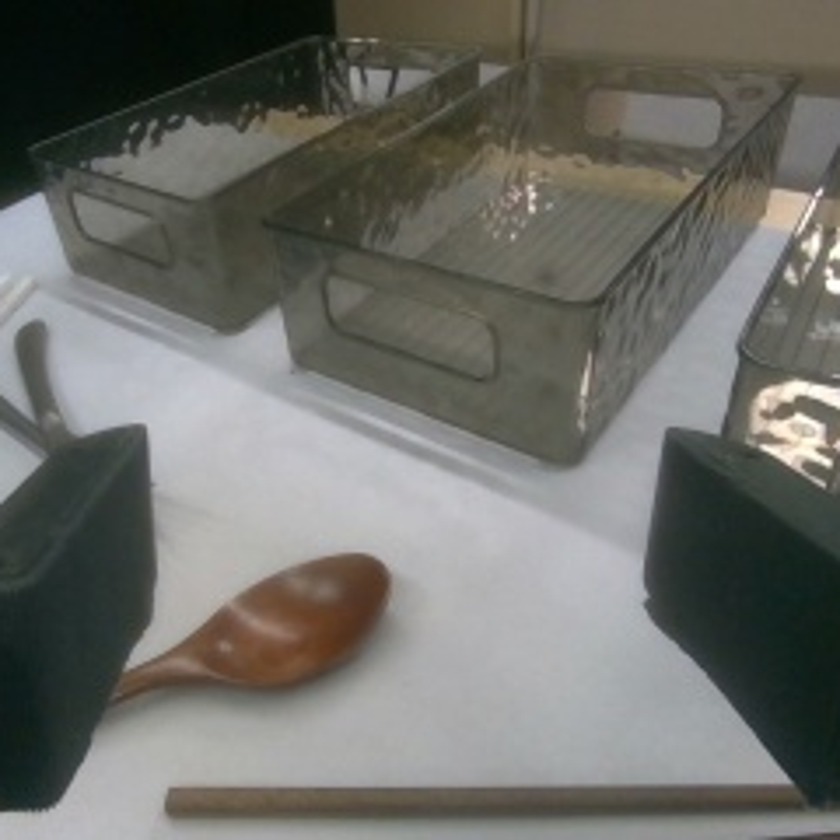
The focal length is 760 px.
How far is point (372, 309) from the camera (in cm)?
32.6
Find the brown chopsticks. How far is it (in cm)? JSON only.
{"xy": [467, 799], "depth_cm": 20.7}
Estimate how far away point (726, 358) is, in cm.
33.9
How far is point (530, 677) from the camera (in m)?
0.23
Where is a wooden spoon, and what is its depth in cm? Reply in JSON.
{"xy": [264, 631], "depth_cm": 23.9}
